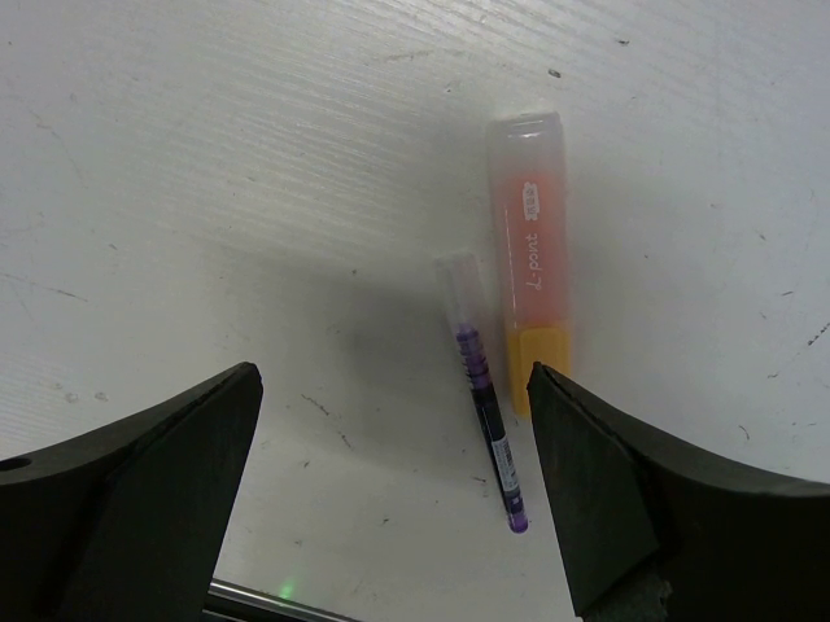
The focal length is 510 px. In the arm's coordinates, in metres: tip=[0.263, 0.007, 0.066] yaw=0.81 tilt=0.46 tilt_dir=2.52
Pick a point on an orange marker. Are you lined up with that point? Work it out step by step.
Orange marker: pixel (532, 246)
Going straight down, the gripper lands at: (409, 300)
Gap right in the image ≈ 0.044 m
Gap up in the image ≈ 0.027 m
Image right, in the arm's axes = (cos(yaw), sin(yaw)) = (cos(0.81), sin(0.81)) = (0.689, 0.724)
Image up, in the arm's axes = (-sin(yaw), cos(yaw)) = (-0.724, 0.689)
Move = gap right × image right + gap up × image up = 0.044 × (0.689, 0.724) + 0.027 × (-0.724, 0.689) = (0.011, 0.050) m
New position = tip + move = (0.263, 0.007) + (0.011, 0.050) = (0.274, 0.057) m
Length of the move = √(0.011² + 0.050²) = 0.051 m
Lined up (within 0.02 m)? 0.051 ≥ 0.02, so no
